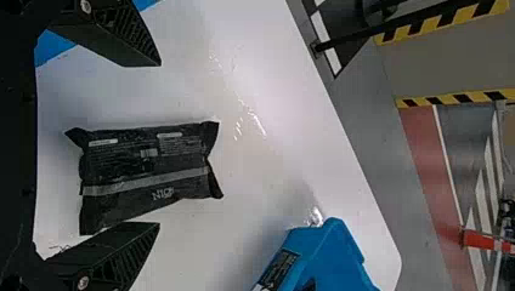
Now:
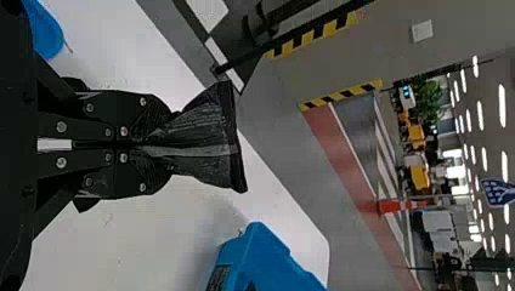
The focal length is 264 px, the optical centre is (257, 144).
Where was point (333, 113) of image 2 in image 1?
[435, 118]
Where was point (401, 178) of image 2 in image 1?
[503, 214]
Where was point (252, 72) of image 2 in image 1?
[353, 55]
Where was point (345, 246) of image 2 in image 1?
[409, 266]
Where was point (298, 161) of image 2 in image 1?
[379, 162]
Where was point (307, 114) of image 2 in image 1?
[404, 112]
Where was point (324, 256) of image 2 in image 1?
[394, 274]
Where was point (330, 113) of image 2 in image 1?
[432, 117]
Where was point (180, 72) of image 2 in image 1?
[290, 33]
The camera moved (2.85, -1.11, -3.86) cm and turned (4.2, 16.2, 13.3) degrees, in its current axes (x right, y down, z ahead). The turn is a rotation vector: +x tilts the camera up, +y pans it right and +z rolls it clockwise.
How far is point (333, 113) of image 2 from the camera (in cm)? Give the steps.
Same point in image 1: (435, 118)
Lens distortion: small
With the camera's turn undone = (435, 118) rotated by (-4.2, -16.2, -13.3) degrees = (334, 113)
Disparity in x = 334 - 333 = 1 px, too small to triangulate
Depth ~ 361.4 cm
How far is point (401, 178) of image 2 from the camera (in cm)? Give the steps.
Same point in image 1: (503, 214)
Lens distortion: small
With the camera's turn undone = (503, 214) rotated by (-4.2, -16.2, -13.3) degrees = (402, 179)
Disparity in x = 402 - 401 = 1 px, too small to triangulate
Depth ~ 720.3 cm
